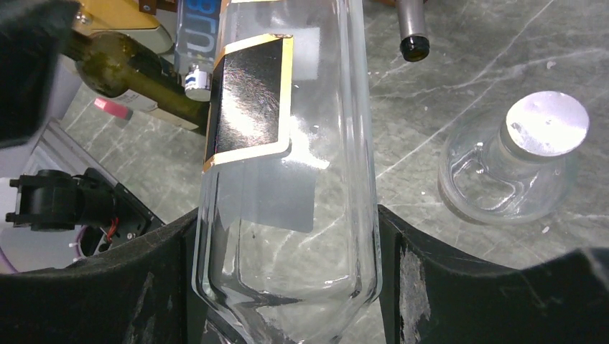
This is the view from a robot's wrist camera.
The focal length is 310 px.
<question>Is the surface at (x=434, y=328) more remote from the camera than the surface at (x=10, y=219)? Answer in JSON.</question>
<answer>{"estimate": false}</answer>
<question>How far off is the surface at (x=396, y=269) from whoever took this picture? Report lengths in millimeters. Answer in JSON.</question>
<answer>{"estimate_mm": 106}</answer>
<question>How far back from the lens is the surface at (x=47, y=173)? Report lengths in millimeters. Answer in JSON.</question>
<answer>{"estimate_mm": 450}</answer>
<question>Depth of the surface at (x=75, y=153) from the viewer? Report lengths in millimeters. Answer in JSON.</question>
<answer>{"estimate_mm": 632}</answer>
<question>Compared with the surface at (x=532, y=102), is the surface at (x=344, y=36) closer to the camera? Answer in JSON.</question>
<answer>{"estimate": true}</answer>
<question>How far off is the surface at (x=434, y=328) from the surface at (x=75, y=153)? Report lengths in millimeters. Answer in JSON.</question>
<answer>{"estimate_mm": 759}</answer>
